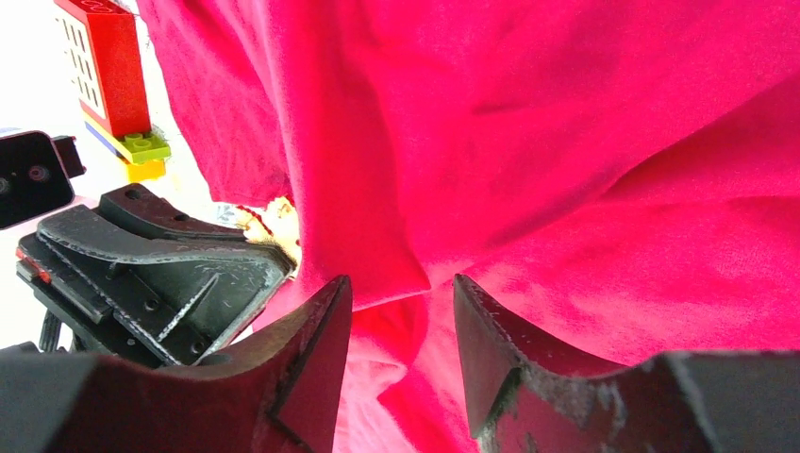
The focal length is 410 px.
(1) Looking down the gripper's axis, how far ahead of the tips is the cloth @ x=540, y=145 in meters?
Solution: about 0.033 m
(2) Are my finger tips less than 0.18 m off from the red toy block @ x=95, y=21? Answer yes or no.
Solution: no
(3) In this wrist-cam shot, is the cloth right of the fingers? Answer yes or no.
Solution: yes
